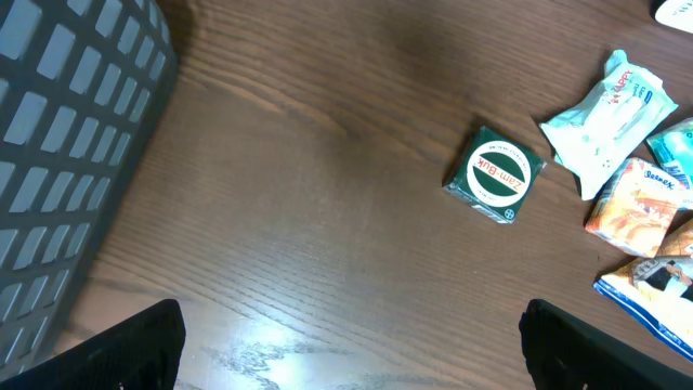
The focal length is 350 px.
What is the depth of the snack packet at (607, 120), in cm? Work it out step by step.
Physical span ≈ 11.5 cm
Endpoints: (563, 165), (652, 75)
Span in pixels = √((652 − 563)² + (165 − 75)²) = 127 px
Distance from the camera = focal length × physical span ÷ span in pixels = 350 × 11.5 ÷ 127 = 31.7 cm
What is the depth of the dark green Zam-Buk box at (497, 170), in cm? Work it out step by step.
Physical span ≈ 6.5 cm
Endpoints: (476, 208), (514, 143)
Span in pixels = √((514 − 476)² + (208 − 143)²) = 75 px
Distance from the camera = focal length × physical span ÷ span in pixels = 350 × 6.5 ÷ 75 = 30.3 cm
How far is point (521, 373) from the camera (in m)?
0.311
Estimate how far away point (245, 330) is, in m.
0.306
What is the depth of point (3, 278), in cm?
19.6
